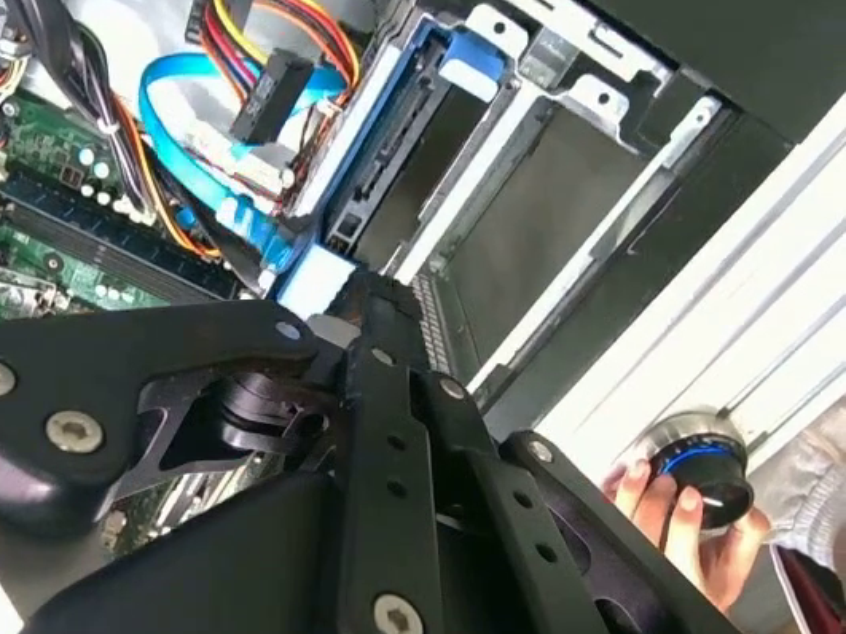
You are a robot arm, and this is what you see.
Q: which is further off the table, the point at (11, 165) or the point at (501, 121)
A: the point at (501, 121)
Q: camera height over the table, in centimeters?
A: 34.7 centimeters
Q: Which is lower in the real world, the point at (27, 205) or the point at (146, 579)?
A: the point at (27, 205)
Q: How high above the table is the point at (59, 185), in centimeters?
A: 1.8 centimeters
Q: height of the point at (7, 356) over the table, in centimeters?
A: 28.5 centimeters
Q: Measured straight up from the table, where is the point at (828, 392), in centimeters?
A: 0.0 centimeters
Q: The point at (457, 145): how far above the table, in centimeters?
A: 15.4 centimeters
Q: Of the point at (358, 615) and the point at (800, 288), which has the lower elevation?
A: the point at (800, 288)
